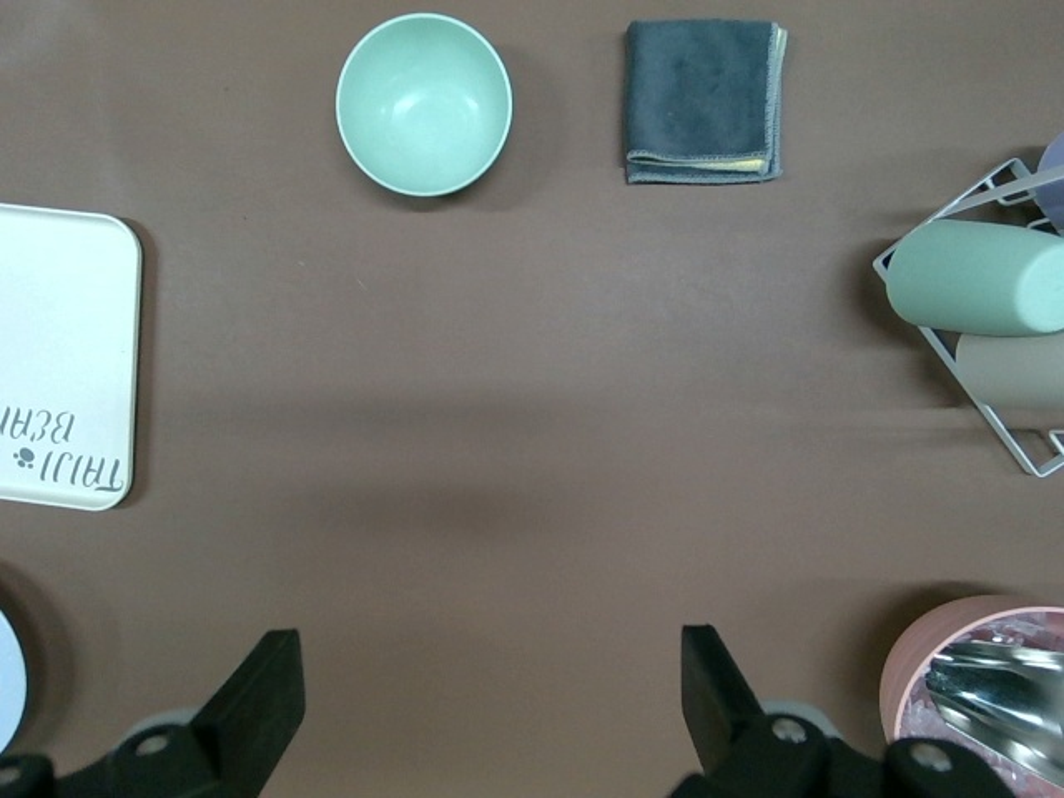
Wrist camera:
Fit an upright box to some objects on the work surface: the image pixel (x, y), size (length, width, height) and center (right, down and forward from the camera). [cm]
1. folded blue-gray cloth: [702, 97], [12.3, 12.1, 1.7], [13.7, -23.7, 51.4] cm
2. mint green bowl: [424, 100], [13.2, 12.8, 4.9], [-8.3, -23.0, 51.5] cm

